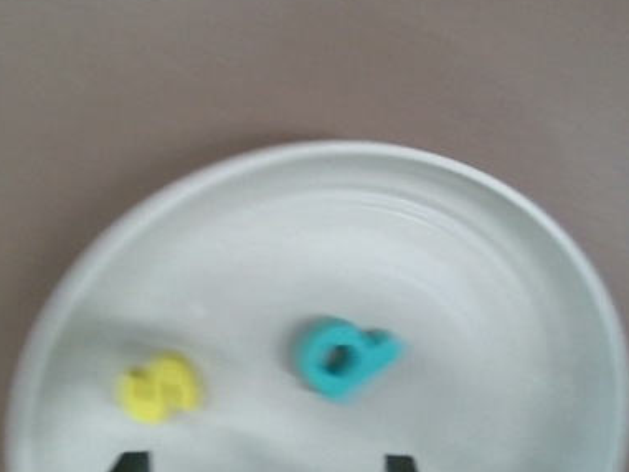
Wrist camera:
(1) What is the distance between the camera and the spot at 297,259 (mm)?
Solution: 208
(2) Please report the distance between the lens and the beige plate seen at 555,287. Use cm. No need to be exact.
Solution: 21
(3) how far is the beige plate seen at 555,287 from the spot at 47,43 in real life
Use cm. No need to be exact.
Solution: 18
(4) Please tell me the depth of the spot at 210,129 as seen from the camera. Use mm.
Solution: 202
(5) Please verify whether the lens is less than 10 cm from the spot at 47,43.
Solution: No
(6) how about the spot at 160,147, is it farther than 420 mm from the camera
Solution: No
